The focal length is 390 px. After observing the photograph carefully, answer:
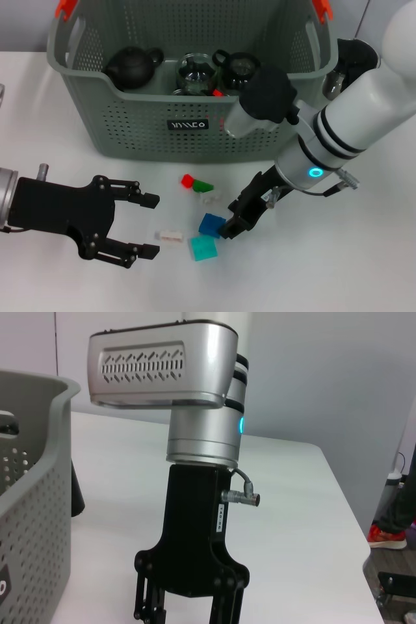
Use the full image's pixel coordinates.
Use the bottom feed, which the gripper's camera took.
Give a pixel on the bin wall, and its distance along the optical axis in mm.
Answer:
(32, 507), 268 mm

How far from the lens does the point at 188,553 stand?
0.26 m

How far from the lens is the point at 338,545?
1.644 feet

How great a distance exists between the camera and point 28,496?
25.9 cm

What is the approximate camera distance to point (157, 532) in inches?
18.83

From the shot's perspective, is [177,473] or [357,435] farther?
[357,435]

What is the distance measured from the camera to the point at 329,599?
16.06 inches

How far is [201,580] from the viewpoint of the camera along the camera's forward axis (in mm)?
255

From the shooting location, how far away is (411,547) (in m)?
1.86

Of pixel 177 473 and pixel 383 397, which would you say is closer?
pixel 177 473

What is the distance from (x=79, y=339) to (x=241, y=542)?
578 mm

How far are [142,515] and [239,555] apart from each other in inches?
5.46

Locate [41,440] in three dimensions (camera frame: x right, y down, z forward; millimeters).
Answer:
(-149, -28, 368)

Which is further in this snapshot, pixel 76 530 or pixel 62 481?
pixel 76 530

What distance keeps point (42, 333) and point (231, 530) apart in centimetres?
60.1

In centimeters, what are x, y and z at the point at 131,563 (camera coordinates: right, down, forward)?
(-7.6, 9.8, 42.1)

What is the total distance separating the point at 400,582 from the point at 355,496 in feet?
2.16

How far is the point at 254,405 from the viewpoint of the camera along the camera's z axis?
33.80 inches
